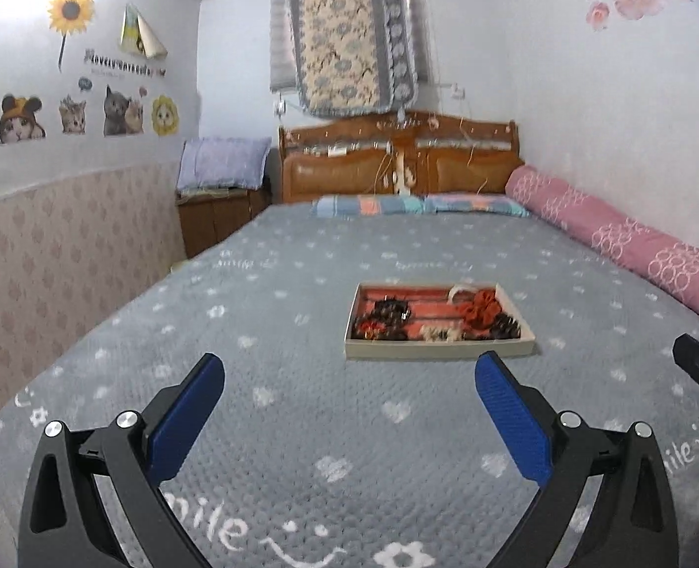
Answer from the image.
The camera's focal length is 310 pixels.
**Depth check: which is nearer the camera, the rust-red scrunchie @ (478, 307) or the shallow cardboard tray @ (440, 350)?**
shallow cardboard tray

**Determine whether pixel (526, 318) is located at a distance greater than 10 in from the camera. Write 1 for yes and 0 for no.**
1

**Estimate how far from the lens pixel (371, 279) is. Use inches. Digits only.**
31.9

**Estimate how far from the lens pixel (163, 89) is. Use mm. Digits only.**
1496

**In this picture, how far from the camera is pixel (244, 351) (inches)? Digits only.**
20.1

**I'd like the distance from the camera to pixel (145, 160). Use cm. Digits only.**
148.2

